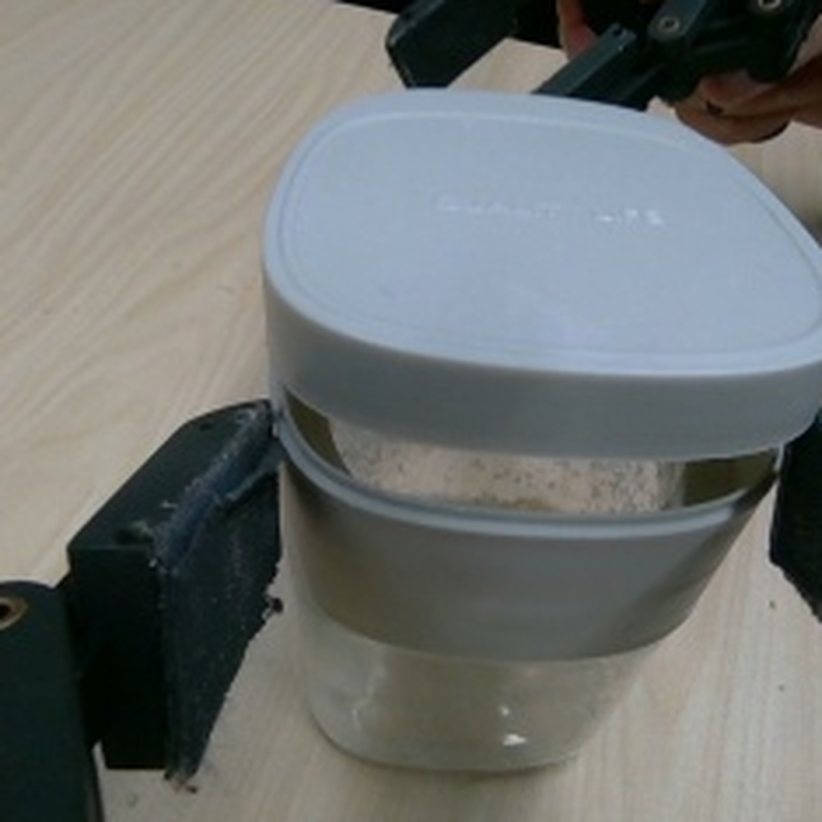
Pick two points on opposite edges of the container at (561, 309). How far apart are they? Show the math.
Physical size ≈ 5.6 cm
Edges: (281, 430), (799, 430)
Apparent size = 799 - 281 = 518 px
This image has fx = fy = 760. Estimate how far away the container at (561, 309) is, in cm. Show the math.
Depth = focal length × physical size / apparent size = 760 × 5.6 / 518 = 8.2 cm
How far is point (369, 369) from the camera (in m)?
0.071
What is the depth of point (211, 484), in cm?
7.7
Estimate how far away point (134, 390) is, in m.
0.230
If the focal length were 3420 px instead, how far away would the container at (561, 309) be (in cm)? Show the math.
Depth = focal length × physical size / apparent size = 3420 × 5.6 / 518 = 37.0 cm
